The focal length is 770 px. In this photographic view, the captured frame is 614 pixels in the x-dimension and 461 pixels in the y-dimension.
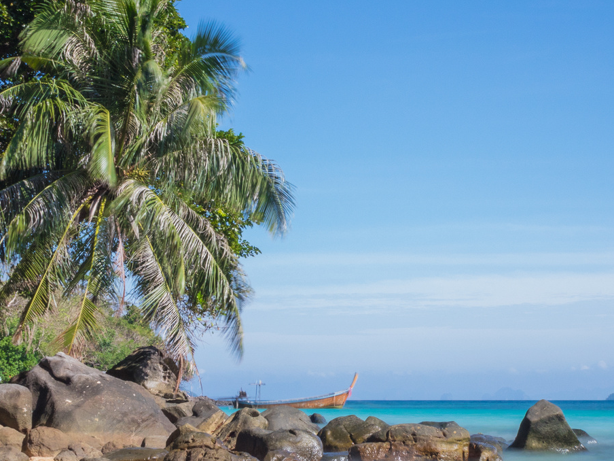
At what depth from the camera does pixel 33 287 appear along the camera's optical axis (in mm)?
14773

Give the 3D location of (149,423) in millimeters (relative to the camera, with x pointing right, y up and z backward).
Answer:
(-2683, -3286, -13246)

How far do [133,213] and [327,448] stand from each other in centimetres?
591

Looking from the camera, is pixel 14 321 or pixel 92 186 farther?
pixel 14 321

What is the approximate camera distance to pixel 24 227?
13.4 m

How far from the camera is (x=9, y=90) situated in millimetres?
14332

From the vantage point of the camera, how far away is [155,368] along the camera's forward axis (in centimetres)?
1972

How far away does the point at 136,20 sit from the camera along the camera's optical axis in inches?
580

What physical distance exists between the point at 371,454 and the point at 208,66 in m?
8.09

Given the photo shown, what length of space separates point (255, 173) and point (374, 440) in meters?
5.59

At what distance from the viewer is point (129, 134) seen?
15039 mm

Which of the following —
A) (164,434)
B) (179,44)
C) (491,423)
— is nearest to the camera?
(164,434)

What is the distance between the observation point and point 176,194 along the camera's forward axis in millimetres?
15678

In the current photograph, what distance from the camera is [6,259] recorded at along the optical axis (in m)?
13.6

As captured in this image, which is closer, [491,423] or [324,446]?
[324,446]

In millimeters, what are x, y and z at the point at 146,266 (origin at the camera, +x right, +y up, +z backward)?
(-3000, -662, -14416)

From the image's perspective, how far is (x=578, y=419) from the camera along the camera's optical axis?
41.1 meters

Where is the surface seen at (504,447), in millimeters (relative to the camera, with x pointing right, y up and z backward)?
(4248, -4644, -16842)

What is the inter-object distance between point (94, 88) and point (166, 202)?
2749 millimetres

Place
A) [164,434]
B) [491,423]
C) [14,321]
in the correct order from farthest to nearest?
[491,423], [14,321], [164,434]

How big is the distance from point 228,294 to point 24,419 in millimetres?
4304

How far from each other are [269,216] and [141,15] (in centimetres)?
468
